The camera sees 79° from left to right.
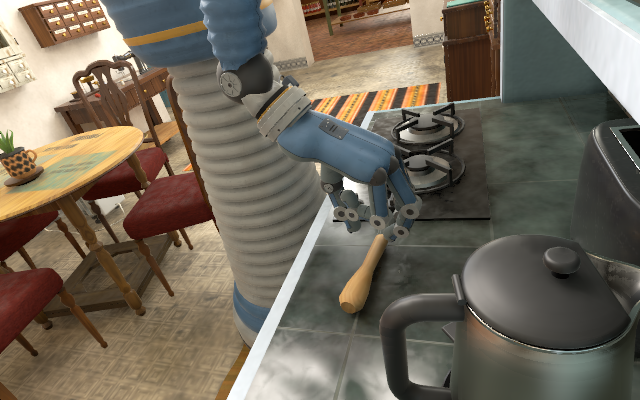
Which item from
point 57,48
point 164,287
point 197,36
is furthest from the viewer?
point 57,48

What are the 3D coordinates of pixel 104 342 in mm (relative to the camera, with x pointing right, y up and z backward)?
(-993, -657, -1790)

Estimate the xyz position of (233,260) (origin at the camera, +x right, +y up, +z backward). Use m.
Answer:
(-0.309, -0.216, -1.387)

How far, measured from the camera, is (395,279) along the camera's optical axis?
2.099 feet

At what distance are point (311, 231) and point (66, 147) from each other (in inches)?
72.15

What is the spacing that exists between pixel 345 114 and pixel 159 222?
2.298 meters

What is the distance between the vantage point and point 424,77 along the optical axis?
4014mm

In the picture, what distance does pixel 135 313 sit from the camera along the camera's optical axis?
1.955 meters

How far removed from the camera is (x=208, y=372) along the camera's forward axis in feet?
5.085

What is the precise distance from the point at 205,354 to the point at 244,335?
10.35 inches

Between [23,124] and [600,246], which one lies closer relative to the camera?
[600,246]

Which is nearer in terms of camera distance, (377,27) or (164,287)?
(164,287)

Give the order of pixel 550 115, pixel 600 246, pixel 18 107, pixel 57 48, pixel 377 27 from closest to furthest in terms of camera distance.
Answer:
1. pixel 600 246
2. pixel 550 115
3. pixel 18 107
4. pixel 57 48
5. pixel 377 27

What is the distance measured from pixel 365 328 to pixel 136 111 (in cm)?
403.2

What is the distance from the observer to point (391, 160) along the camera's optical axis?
55.7 cm

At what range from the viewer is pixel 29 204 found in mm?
1461

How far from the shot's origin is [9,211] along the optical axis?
1448 millimetres

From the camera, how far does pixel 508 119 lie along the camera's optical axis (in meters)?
1.026

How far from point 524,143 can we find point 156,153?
2.183 metres

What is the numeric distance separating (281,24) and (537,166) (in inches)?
206.16

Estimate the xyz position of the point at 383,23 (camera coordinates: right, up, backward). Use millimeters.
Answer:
(1178, 3274, -7203)

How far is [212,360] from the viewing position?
1.595m
